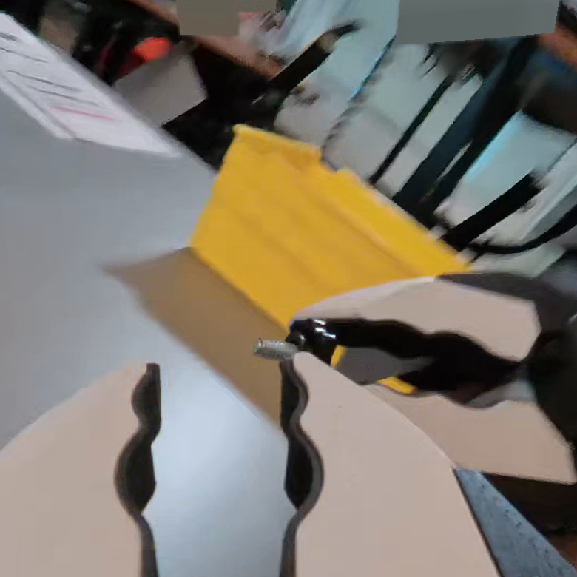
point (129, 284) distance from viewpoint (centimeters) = 39.1
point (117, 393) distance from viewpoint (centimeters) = 10.7
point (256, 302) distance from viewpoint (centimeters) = 49.4
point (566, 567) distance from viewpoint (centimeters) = 7.5
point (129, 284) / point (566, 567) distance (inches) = 13.7
